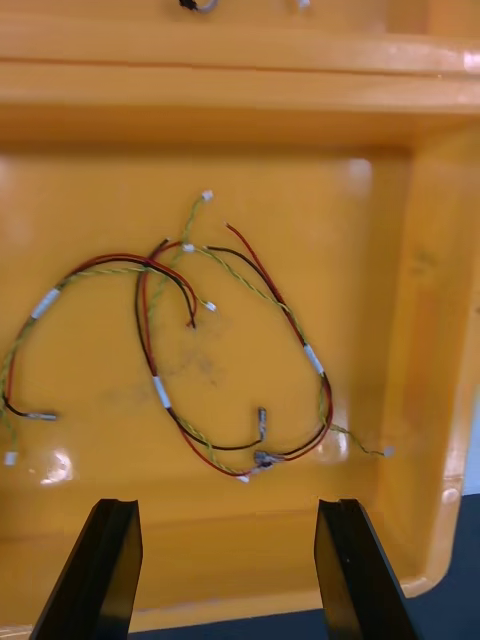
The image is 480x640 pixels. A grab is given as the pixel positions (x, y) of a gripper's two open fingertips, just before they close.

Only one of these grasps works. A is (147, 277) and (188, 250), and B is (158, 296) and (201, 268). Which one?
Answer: B

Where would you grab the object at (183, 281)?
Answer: [[164, 302], [205, 275]]

